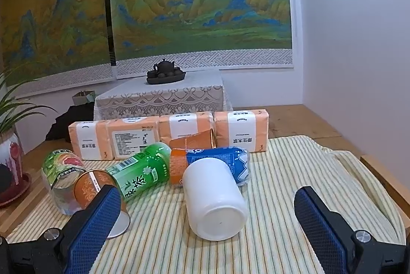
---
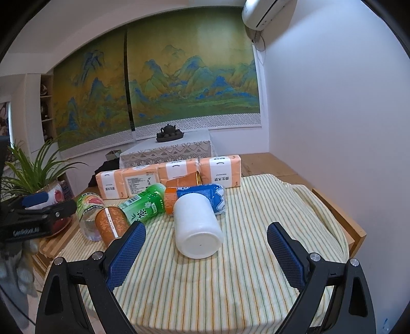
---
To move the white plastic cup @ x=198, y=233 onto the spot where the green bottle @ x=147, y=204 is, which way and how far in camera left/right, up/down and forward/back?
11.5 centimetres to the left, then 1.9 centimetres up, then 11.3 centimetres forward
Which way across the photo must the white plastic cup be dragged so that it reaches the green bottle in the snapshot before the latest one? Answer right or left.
left
